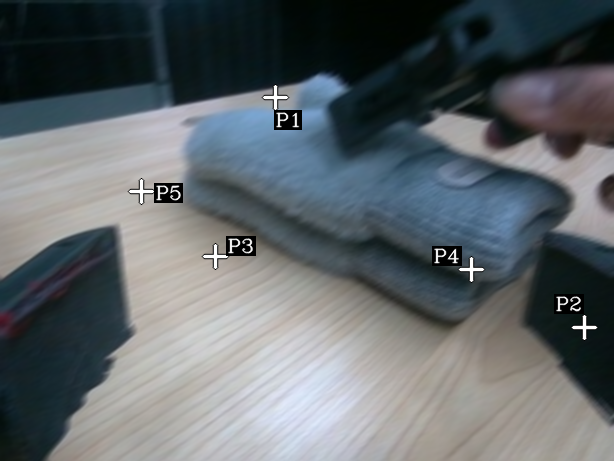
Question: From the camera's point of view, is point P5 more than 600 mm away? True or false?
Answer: false

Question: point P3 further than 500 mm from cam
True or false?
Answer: false

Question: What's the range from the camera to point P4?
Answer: around 168 mm

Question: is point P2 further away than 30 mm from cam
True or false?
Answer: true

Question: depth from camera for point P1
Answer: around 589 mm

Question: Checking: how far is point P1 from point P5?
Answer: around 330 mm

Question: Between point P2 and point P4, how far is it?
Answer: around 90 mm

